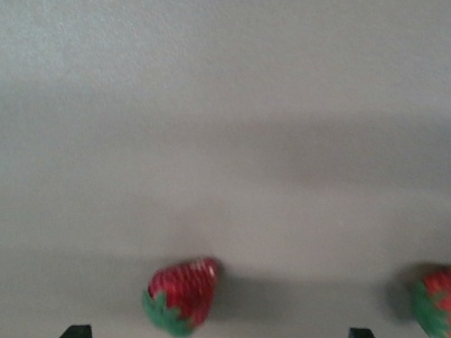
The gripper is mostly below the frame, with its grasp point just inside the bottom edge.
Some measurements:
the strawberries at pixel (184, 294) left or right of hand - left
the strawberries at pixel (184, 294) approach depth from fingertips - 2.2 centimetres
